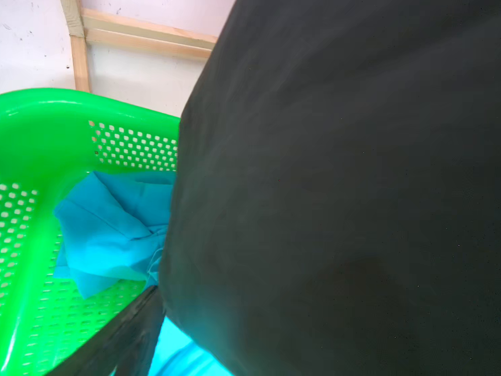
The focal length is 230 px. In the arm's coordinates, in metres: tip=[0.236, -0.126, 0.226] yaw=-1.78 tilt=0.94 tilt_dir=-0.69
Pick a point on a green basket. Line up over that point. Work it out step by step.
Green basket: pixel (26, 143)
Going straight down, the gripper lands at: (175, 269)
Error right in the picture ≈ -0.130 m
Error up in the picture ≈ 0.091 m
Picture right, in the arm's axes = (cos(yaw), sin(yaw)) = (cos(-1.78), sin(-1.78)) = (-0.208, -0.978)
Picture up, in the arm's axes = (-sin(yaw), cos(yaw)) = (0.978, -0.208)
Move = error right × picture right + error up × picture up = -0.130 × (-0.208, -0.978) + 0.091 × (0.978, -0.208) = (0.116, 0.108) m
New position = tip + move = (0.236, -0.126) + (0.116, 0.108) = (0.352, -0.018) m
Distance to move = √(0.116² + 0.108²) = 0.158 m
Lined up before the move (within 0.02 m)? 0.158 ≥ 0.02, so no
